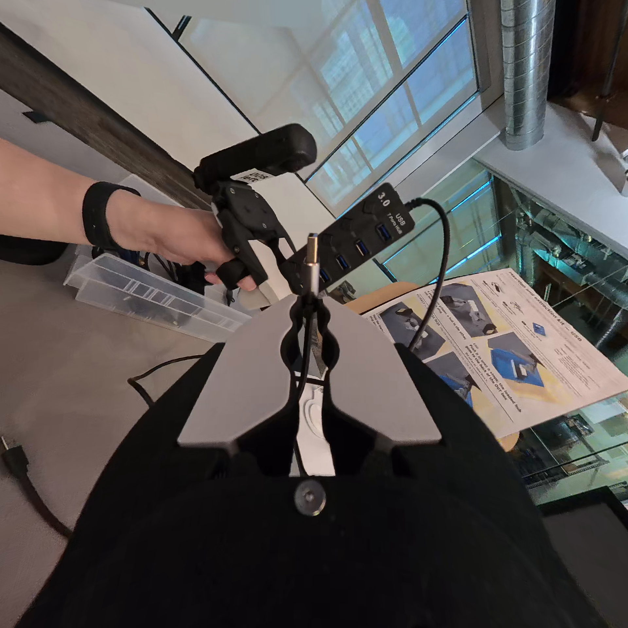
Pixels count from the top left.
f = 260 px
Q: The spot at (553, 479) closer than the spot at (595, 241)? (yes/no)
A: no
Q: Camera distance of the spot at (42, 213)?
A: 0.25 m
Q: How much extra depth does the spot at (455, 99) have over the spot at (211, 59)?
A: 0.83 m
Q: How far would I have to move to get from the spot at (455, 99) to the spot at (595, 241) in a straight line?
A: 2.11 m
Q: Distance of the spot at (601, 33) from the lens?
A: 2.26 m
Q: Quick one: depth of the spot at (25, 19)?
A: 1.66 m
Q: how far away is the spot at (553, 479) from the spot at (42, 213)
A: 6.62 m
